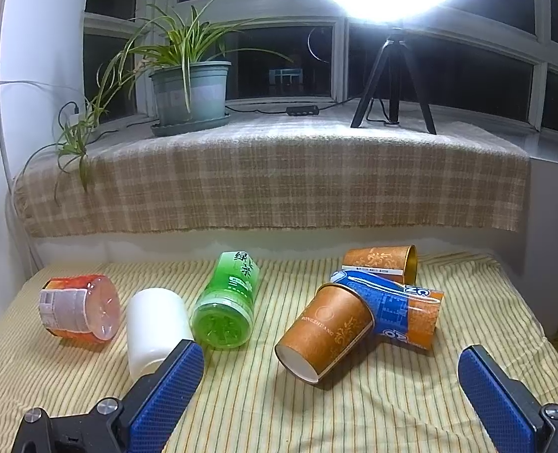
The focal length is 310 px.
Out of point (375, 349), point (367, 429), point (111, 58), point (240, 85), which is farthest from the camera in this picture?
point (240, 85)

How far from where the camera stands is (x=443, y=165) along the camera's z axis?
37.6 cm

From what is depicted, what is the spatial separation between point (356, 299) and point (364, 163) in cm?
19.2

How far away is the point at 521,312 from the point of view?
0.999ft

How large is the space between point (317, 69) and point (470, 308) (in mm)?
1017

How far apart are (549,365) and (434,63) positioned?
113.2 cm

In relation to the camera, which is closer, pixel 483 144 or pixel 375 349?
pixel 375 349

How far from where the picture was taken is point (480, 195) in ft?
1.26

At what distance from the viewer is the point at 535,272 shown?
44.3cm

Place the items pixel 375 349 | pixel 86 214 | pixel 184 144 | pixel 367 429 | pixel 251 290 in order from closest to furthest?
pixel 367 429, pixel 375 349, pixel 251 290, pixel 184 144, pixel 86 214

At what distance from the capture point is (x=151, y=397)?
7.4 centimetres

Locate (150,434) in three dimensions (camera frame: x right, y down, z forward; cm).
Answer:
(-3.9, 5.6, 6.6)

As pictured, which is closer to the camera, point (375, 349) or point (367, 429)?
point (367, 429)

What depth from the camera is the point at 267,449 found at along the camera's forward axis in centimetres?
20.9

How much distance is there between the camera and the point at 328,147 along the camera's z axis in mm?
386

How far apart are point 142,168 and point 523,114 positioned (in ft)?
4.82

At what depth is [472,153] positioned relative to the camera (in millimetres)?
362

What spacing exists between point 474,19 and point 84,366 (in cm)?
150.2

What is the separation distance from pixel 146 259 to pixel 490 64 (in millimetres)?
1381

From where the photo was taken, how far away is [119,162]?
1.373 ft

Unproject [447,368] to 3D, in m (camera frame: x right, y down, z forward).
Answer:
(0.169, 0.146, 0.255)

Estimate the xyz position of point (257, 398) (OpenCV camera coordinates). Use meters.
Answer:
(-0.025, 0.161, 0.258)

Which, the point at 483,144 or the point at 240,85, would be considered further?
the point at 240,85
